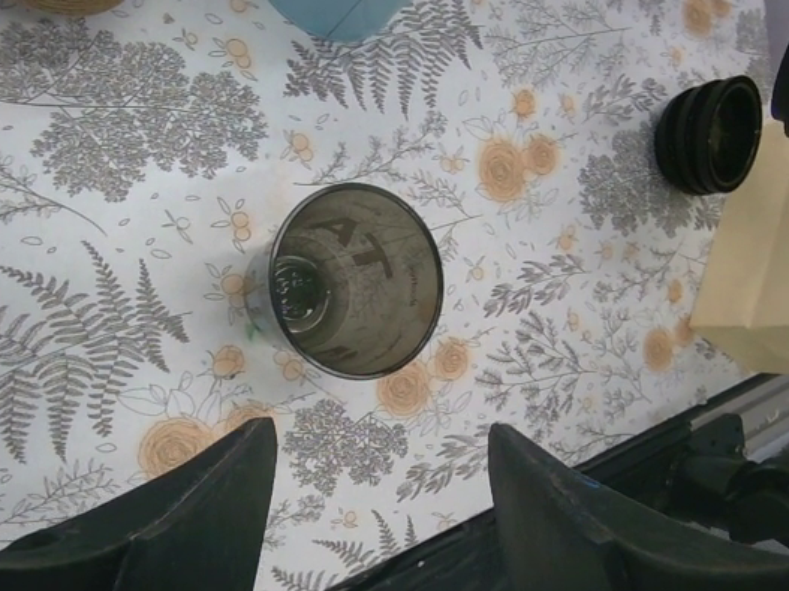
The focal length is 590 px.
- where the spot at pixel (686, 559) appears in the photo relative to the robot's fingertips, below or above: below
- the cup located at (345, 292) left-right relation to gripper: left
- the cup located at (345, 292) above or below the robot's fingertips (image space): above
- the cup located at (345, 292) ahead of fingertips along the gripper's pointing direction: 17.5 cm
